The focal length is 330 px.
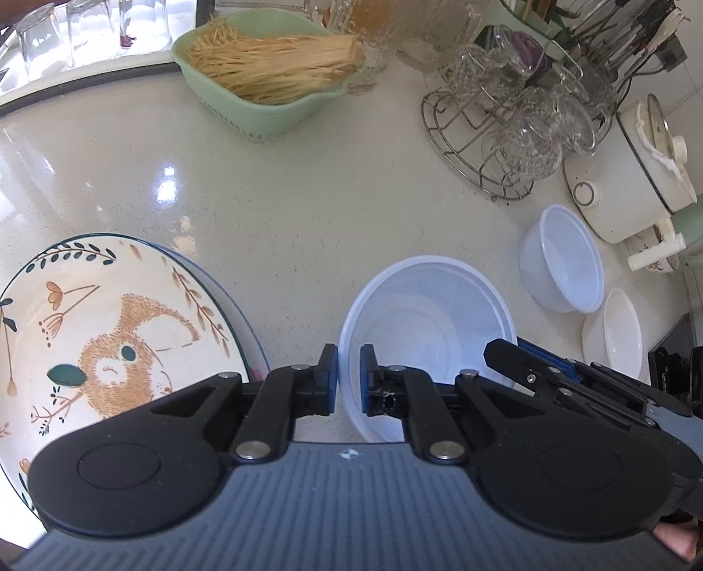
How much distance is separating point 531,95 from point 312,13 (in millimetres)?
233

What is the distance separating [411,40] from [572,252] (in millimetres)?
326

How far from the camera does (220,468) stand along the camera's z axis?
0.169ft

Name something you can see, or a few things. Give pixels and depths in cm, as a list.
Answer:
- rabbit-patterned plate (101,325): 14.7 cm
- large bowl (424,334): 20.4 cm
- pale countertop (286,220): 23.6 cm

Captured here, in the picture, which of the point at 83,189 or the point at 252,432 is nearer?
the point at 252,432

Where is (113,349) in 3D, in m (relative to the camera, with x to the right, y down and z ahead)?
(-0.132, 0.041, 0.145)

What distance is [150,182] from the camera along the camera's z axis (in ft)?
0.688

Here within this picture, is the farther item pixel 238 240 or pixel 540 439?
pixel 238 240

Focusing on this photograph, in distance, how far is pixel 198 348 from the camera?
159 millimetres

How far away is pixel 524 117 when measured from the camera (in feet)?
0.798

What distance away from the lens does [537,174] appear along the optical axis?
26.0cm

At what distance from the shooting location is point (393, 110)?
0.318 m

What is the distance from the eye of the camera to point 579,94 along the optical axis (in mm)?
265

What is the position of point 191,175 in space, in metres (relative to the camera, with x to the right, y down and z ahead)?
(-0.122, -0.077, 0.223)

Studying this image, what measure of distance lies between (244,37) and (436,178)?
0.223m

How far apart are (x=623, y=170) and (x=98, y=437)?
51.2cm

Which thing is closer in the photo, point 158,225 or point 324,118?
point 158,225

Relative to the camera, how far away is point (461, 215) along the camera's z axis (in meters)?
0.296
